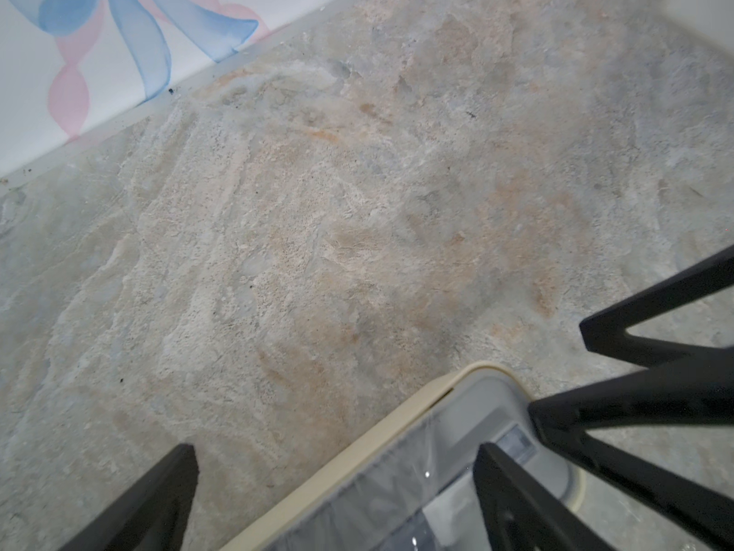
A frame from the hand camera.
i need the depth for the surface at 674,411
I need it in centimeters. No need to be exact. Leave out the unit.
8
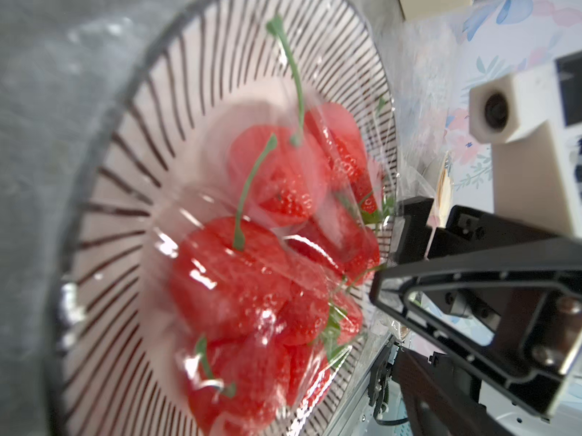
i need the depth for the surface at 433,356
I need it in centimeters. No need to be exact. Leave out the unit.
43
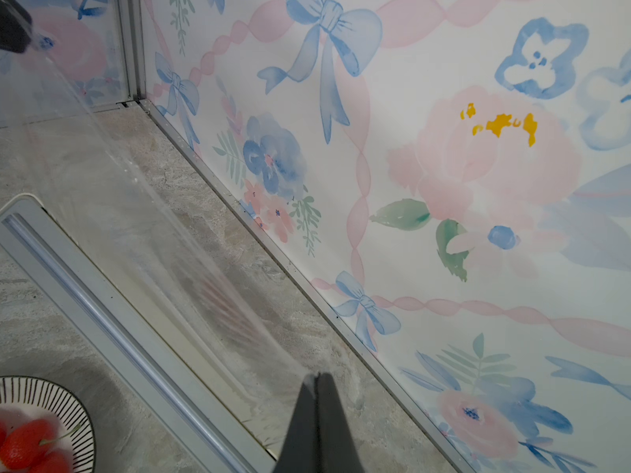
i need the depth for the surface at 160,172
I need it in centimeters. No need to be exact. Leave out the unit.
55
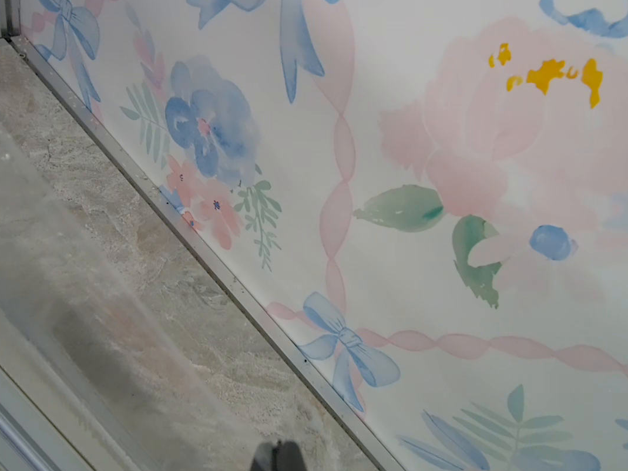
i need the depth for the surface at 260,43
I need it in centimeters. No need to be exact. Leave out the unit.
39
